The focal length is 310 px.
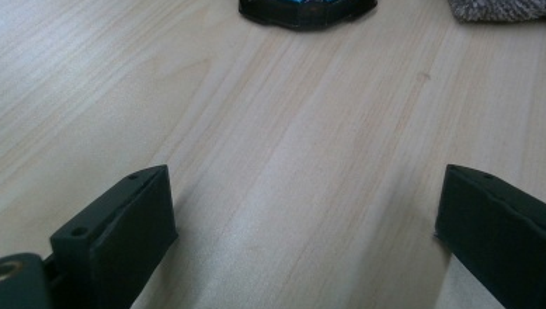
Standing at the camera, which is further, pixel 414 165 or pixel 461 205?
pixel 414 165

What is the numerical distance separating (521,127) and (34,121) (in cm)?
19.6

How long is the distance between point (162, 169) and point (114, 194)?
1.6 cm

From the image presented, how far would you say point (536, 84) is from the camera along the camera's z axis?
0.13 m

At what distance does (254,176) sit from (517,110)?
0.371 feet

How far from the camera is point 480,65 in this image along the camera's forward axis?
0.14 metres

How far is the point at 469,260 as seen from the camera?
0.08 m

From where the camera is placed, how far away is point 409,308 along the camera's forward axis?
0.293 ft

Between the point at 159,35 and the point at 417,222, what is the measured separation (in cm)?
13.7

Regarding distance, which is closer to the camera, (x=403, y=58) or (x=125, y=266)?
(x=125, y=266)

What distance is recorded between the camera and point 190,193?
0.351 ft

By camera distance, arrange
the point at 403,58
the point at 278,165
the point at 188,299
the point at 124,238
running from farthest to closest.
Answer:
the point at 403,58 → the point at 278,165 → the point at 188,299 → the point at 124,238

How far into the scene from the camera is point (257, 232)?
0.329 feet

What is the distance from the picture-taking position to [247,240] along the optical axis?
99 millimetres

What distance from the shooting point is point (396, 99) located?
0.420ft

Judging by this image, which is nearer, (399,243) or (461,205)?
(461,205)

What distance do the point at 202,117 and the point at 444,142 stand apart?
95 millimetres

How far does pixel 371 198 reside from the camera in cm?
10.6

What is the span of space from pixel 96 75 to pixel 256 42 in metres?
0.07

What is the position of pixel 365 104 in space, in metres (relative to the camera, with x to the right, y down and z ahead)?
(0.038, -0.021, 0.126)

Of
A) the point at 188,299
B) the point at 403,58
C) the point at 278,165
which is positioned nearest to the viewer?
the point at 188,299

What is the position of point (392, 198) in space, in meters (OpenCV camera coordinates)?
(0.042, 0.016, 0.106)

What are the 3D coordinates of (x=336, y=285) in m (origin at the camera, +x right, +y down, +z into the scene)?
(0.019, 0.040, 0.093)
